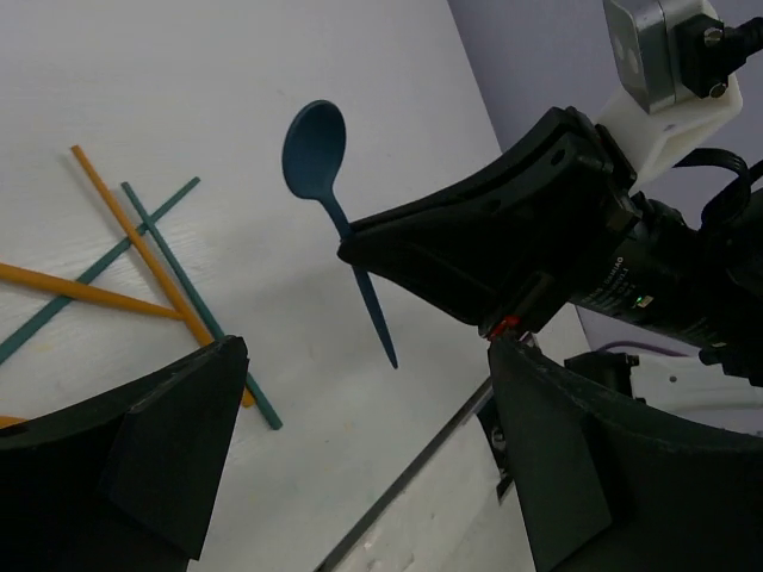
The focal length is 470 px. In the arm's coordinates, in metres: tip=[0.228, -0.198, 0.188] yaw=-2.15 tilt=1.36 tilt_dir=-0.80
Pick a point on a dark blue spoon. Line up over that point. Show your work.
Dark blue spoon: pixel (316, 137)
Where the gripper would land: (145, 402)
Offset right in the picture ≈ -0.005 m, ignoring height (the point only appears right of the landing spot because of the viewpoint)
Offset up in the picture ≈ 0.095 m
Picture right, in the arm's axes = (cos(yaw), sin(yaw)) = (cos(-2.15), sin(-2.15)) = (-0.547, -0.837)
Picture up, in the arm's axes = (-sin(yaw), cos(yaw)) = (0.837, -0.547)
Move = offset right × picture right + offset up × picture up = -0.005 × (-0.547, -0.837) + 0.095 × (0.837, -0.547) = (0.082, -0.048) m
New position = tip + move = (0.228, -0.198) + (0.082, -0.048) = (0.310, -0.246) m
Distance to move = √(0.082² + (-0.048)²) = 0.095 m
Lined up before moving (within 0.02 m)? 0.095 ≥ 0.02, so no
